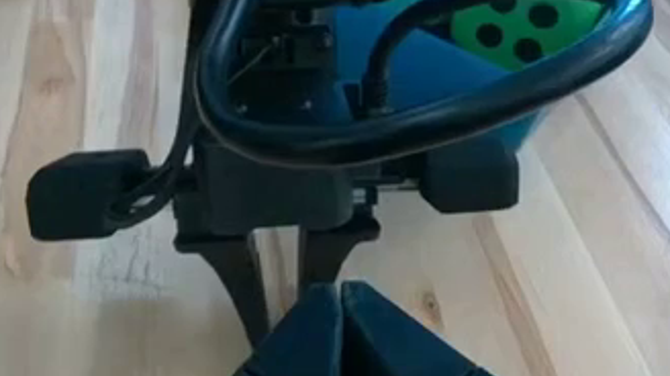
pixel [1, 195] depth estimate	0.346 m.
true distance pixel [656, 289] to pixel [558, 144]	0.105 m.
depth to pixel [442, 43]	0.355 m.
